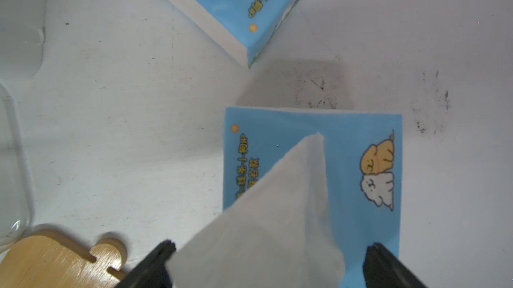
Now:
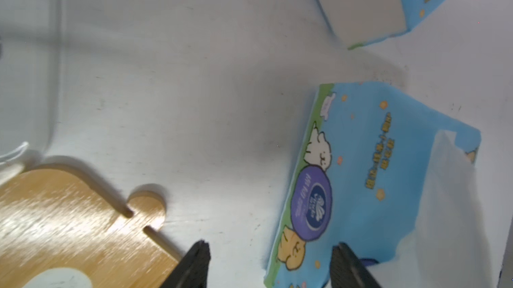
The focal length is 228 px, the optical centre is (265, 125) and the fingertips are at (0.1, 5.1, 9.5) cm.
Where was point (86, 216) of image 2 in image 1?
[64, 266]
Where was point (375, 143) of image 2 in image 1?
[236, 167]
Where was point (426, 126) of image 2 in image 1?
[298, 134]
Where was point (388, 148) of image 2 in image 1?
[253, 168]
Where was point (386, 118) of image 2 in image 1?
[241, 140]
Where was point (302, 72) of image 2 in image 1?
[214, 103]
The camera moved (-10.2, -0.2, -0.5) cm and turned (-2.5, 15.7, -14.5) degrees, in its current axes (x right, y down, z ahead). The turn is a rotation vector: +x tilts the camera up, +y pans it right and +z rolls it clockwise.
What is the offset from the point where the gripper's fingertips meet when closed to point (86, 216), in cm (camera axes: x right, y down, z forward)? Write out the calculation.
In image 1: (64, 266)
Lens distortion: small
With the camera's turn undone = (64, 266) rotated by (2.5, -15.7, 14.5) degrees = (-124, 222)
Shift in x = -124 - 86 = -210 px
Pixels from centre = -124 - 265 = -389 px
Depth = (focal length × move right - pixels from centre × move ahead) / shift = (228 × (-10.2) - (-389) × (-0.5)) / (-210) = (-2325.6 - 194.5) / (-210) = -2520.1 / (-210) = 12.0 cm
Right of the camera ≈ -9.5 cm
Down from the camera ≈ 4.5 cm
Offset = (right, down, depth) - fingertips = (-9.5, 4.5, 12.0) - (0.1, 5.1, 9.5) = (-9.6, -0.6, 2.5) cm
Would the fingertips close on that exact spot? no
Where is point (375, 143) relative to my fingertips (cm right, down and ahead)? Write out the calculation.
In image 1: (236, 167)
Lens distortion: small
With the camera's turn undone = (236, 167) rotated by (2.5, -15.7, 14.5) degrees = (160, 142)
Shift in x = 160 - 375 = -215 px
Pixels from centre = 160 - 265 = -105 px
Depth = (focal length × move right - pixels from centre × move ahead) / shift = (228 × (-10.2) - (-105) × (-0.5)) / (-215) = (-2325.6 - 52.5) / (-215) = -2378.1 / (-215) = 11.1 cm
Right of the camera = (x - centre x) × depth / focal length = (375 - 265) × 11.1 / 228 = 5.4 cm
Down from the camera = (y - centre y) × depth / focal length = (143 - 125) × 11.1 / 228 = 0.9 cm
Offset = (right, down, depth) - fingertips = (5.4, 0.9, 11.1) - (0.1, 5.1, 9.5) = (5.3, -4.2, 1.6) cm
Would the fingertips close on that exact spot? no
